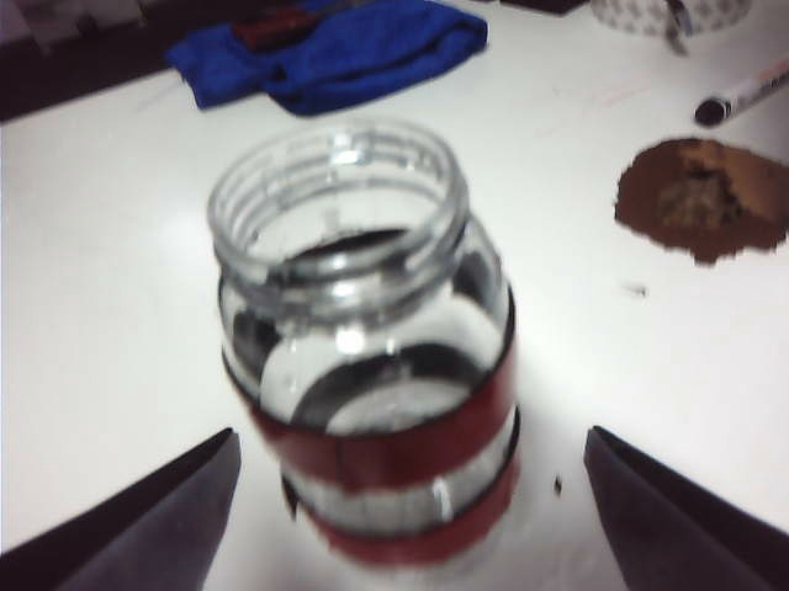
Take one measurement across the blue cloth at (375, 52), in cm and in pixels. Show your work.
Physical span: about 23.2 cm
Endpoints: (188, 82), (486, 35)
Apparent span = sqrt((486 - 188)^2 + (82 - 35)^2) = 302 px
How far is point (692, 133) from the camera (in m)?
0.319
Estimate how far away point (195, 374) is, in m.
0.236
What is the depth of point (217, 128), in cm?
39.6
